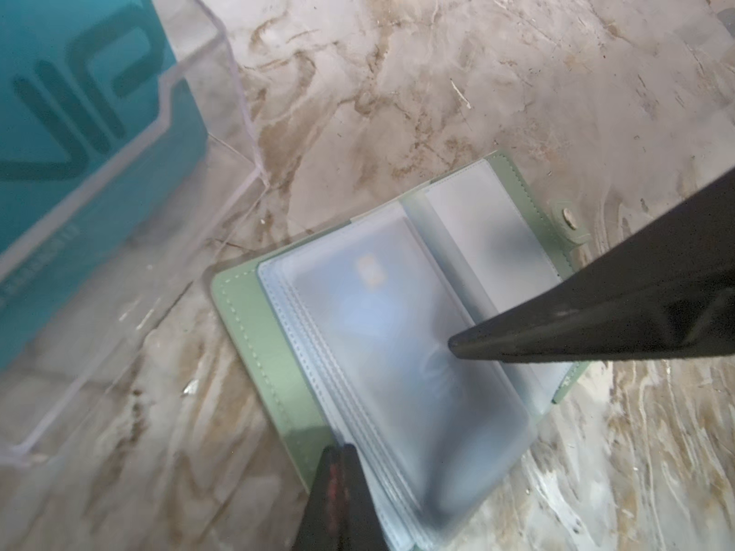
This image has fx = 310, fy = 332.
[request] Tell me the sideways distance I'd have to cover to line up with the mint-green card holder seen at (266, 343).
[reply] 0.9 inches to the left
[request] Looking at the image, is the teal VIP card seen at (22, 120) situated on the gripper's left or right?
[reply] Left
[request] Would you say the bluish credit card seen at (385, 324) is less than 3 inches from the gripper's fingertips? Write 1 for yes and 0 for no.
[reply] 1
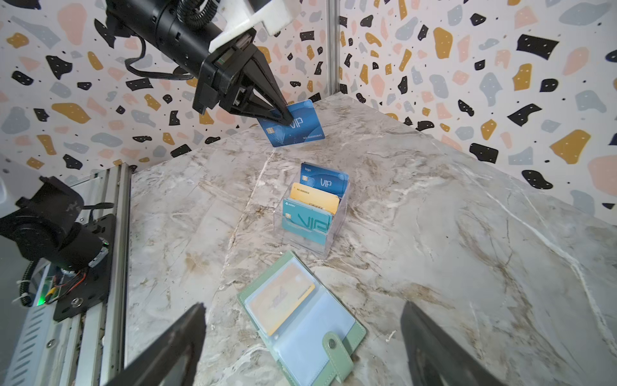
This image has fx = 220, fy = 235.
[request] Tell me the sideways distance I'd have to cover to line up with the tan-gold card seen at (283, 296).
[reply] 1.0 inches to the left
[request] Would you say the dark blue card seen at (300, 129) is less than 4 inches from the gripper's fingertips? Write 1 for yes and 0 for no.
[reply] 0
